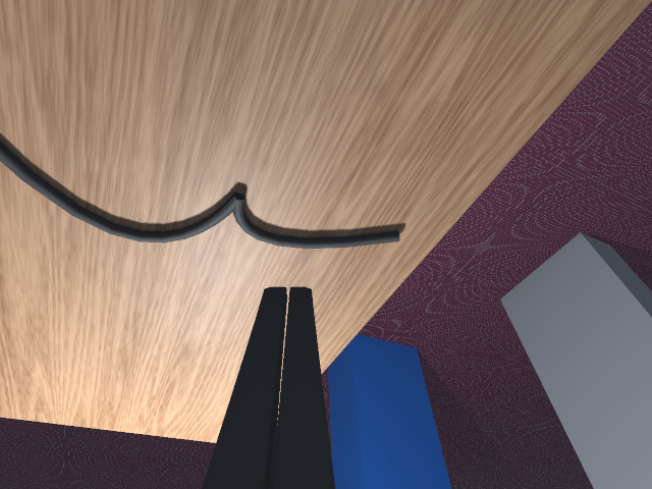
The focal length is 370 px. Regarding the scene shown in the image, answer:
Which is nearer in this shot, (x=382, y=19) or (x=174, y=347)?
(x=382, y=19)

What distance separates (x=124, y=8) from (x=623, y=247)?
1.77 meters

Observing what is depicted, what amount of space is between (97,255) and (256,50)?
164 mm

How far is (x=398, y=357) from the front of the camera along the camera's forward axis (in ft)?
5.74

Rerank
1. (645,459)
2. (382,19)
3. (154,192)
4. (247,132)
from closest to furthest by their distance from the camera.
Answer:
(382,19) < (247,132) < (154,192) < (645,459)

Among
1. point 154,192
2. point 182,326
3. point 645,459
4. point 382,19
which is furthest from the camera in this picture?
point 645,459

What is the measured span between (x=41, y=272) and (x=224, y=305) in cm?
11.9

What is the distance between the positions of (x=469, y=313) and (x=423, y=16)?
1.68m

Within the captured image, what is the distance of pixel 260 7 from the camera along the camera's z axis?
0.15 meters

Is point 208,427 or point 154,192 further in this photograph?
point 208,427

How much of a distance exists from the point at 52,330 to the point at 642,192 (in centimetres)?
161.5

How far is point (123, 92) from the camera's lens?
167mm

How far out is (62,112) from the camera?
17.2cm

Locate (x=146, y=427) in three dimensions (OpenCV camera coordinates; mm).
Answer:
(-199, 203, 410)

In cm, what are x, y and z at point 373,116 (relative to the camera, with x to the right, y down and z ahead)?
(2.3, -6.2, 18.0)

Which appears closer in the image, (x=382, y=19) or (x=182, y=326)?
(x=382, y=19)

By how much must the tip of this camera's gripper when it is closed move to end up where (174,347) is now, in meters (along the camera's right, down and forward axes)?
(-0.114, 0.071, 0.191)

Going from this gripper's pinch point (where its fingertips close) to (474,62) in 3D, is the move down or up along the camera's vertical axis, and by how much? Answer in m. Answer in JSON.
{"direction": "up", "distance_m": 0.096}

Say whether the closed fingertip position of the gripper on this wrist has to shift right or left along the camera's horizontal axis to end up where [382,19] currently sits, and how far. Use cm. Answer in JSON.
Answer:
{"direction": "right", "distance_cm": 3.5}

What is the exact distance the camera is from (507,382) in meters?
2.14

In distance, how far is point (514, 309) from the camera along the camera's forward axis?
1518 millimetres

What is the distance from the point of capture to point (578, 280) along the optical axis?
130.8 cm

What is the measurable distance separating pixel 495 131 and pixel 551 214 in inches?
51.73

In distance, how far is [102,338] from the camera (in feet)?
0.97

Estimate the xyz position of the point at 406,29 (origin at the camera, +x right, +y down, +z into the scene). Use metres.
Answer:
(0.034, -0.090, 0.155)

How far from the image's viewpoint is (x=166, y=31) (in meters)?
0.15

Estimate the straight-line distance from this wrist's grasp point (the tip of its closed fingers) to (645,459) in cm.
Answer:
135.7
